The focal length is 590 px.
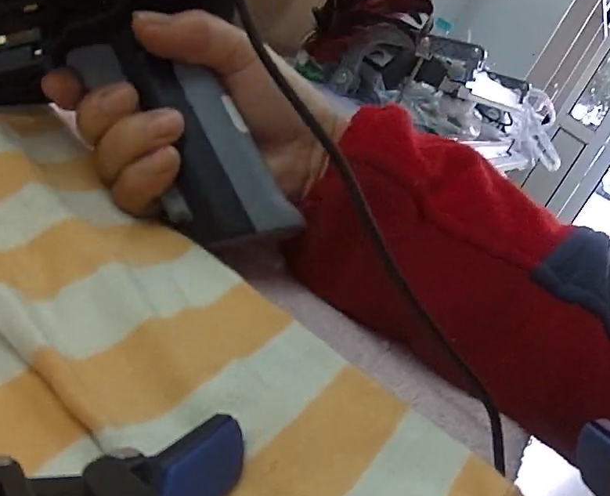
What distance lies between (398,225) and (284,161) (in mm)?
57

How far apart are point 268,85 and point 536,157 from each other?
3.106ft

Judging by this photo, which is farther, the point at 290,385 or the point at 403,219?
the point at 403,219

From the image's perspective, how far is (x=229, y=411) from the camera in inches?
6.44

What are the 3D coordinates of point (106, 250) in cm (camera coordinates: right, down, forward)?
(-7.0, 0.0, 19.6)

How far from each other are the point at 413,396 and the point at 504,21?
3.605 ft

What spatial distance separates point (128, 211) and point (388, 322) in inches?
4.78

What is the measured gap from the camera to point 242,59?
23.0 centimetres

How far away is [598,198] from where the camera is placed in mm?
2139

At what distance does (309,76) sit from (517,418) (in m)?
0.518

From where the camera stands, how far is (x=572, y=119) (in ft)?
6.898

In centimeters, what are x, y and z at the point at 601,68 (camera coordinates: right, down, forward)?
(113.8, -73.2, 201.6)

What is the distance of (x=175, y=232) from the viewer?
0.234 m

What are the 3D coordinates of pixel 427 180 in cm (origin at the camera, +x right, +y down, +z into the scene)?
(5.3, -3.0, 25.2)

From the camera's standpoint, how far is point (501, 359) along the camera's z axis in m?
0.246

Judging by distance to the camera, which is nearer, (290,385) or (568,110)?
(290,385)

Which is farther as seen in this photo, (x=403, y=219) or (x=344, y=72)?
(x=344, y=72)

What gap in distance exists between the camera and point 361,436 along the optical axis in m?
0.179

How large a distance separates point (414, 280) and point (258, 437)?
11.8 centimetres

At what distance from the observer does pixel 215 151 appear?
0.218 meters

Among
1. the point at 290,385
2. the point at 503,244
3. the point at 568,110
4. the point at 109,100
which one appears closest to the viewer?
the point at 290,385

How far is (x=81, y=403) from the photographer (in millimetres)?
138

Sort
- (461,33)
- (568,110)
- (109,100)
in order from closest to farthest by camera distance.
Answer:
(109,100), (461,33), (568,110)
